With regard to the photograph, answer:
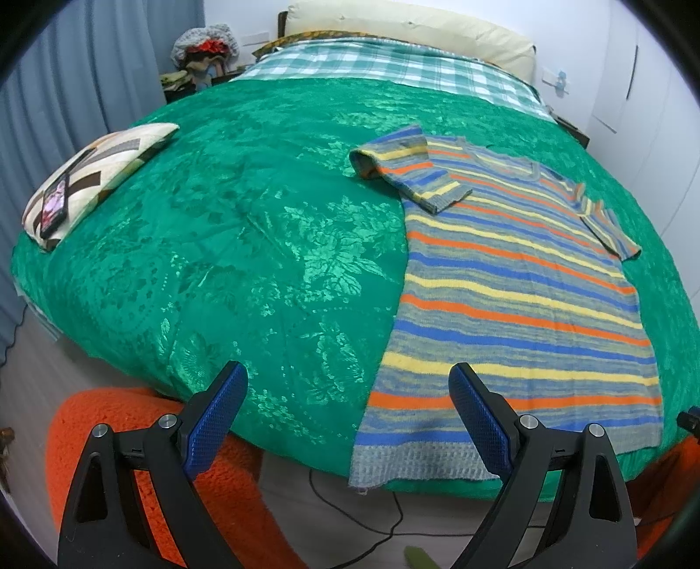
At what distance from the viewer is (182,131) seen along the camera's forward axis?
0.504 metres

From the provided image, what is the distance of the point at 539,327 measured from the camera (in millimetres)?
196

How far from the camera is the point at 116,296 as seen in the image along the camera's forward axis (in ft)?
0.634

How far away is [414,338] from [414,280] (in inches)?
2.21

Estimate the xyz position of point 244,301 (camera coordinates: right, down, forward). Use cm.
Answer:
(-8.1, 1.0, 20.3)

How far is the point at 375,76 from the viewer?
0.982 m

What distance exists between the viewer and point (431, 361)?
7.01 inches

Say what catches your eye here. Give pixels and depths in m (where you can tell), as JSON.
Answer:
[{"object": "striped knit short-sleeved sweater", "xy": [516, 298], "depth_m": 0.215}, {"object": "patterned cushion", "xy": [96, 171]}, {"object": "checked blanket", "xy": [384, 66], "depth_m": 1.024}, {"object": "cable", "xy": [391, 534]}, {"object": "phone", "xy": [55, 206]}, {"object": "green bedspread", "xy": [245, 245], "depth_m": 0.245}]

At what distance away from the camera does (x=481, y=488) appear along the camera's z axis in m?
0.131

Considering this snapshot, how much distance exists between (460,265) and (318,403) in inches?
6.82

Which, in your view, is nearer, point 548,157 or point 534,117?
point 548,157

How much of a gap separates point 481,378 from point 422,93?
0.969m

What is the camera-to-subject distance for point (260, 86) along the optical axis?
0.800 m

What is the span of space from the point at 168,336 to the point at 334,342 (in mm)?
133

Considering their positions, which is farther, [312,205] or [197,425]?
[312,205]

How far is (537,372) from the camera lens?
17.1cm

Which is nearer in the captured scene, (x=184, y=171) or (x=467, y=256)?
(x=467, y=256)

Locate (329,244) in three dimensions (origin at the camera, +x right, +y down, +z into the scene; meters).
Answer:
(-0.016, -0.042, 0.249)
